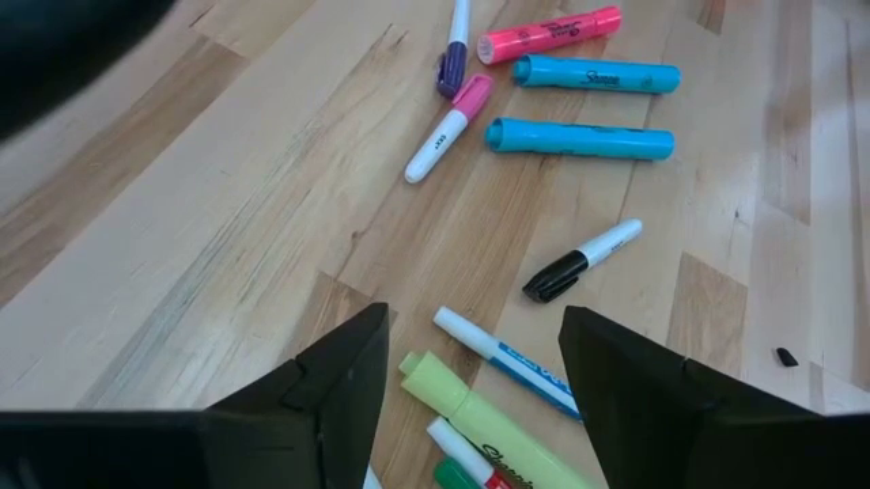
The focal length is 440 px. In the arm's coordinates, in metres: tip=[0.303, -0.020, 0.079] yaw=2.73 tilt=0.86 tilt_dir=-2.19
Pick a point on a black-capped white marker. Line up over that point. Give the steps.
Black-capped white marker: pixel (558, 277)
Going straight down, the gripper lands at: (419, 384)
Offset right in the image ≈ 0.068 m
Offset up in the image ≈ 0.054 m
Image right, in the arm's axes = (cos(yaw), sin(yaw)) = (cos(2.73), sin(2.73)) = (-0.916, 0.400)
Image up, in the arm's axes = (-sin(yaw), cos(yaw)) = (-0.400, -0.916)
Move = offset right × image right + offset up × image up = 0.068 × (-0.916, 0.400) + 0.054 × (-0.400, -0.916) = (-0.084, -0.022) m
Goal = tip + move = (0.303, -0.020) + (-0.084, -0.022) = (0.219, -0.042) m
Distance to move = √((-0.084)² + (-0.022)²) = 0.087 m
Lined up before the move (within 0.02 m)? 0.087 ≥ 0.02, so no
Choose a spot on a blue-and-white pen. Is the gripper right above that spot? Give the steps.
Blue-and-white pen: pixel (524, 371)
Going straight down, the gripper lands at: (419, 384)
Offset right in the image ≈ 0.047 m
Offset up in the image ≈ 0.009 m
Image right, in the arm's axes = (cos(yaw), sin(yaw)) = (cos(2.73), sin(2.73)) = (-0.916, 0.400)
Image up, in the arm's axes = (-sin(yaw), cos(yaw)) = (-0.400, -0.916)
Move = offset right × image right + offset up × image up = 0.047 × (-0.916, 0.400) + 0.009 × (-0.400, -0.916) = (-0.047, 0.011) m
Goal = tip + move = (0.303, -0.020) + (-0.047, 0.011) = (0.256, -0.009) m
Distance to move = √((-0.047)² + 0.011²) = 0.048 m
Lined up (within 0.02 m)? 0.048 ≥ 0.02, so no
